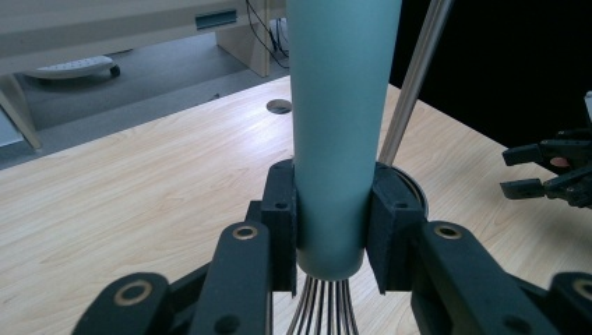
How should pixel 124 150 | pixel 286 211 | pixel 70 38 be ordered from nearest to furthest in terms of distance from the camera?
1. pixel 286 211
2. pixel 124 150
3. pixel 70 38

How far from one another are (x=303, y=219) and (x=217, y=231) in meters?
0.29

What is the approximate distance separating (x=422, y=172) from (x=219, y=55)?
1.76 m

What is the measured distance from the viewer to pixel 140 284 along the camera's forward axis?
2.28 inches

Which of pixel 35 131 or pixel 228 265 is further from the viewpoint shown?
pixel 35 131

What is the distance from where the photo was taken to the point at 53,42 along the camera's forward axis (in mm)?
1089

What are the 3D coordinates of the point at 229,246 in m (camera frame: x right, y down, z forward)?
(-0.014, 0.017, 0.065)

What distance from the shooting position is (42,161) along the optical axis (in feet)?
1.39

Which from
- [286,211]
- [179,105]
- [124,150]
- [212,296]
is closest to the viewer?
[212,296]

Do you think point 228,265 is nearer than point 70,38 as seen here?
Yes

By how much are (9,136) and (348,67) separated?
1.55m

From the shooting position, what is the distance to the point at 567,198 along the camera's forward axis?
32.0 cm

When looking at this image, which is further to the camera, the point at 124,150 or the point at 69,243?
the point at 124,150

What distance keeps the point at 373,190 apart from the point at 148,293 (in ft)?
0.20

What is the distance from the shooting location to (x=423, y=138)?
0.52 m

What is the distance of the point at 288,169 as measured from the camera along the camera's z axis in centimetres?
9.8

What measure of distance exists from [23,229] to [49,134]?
4.003 feet

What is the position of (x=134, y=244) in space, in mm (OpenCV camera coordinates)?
(-182, 87, 340)

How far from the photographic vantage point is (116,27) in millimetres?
1178

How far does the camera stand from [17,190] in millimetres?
383

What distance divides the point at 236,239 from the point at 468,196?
444 mm

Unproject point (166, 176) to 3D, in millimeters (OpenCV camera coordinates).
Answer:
(-178, 12, 416)

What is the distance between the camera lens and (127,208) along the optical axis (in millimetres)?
375
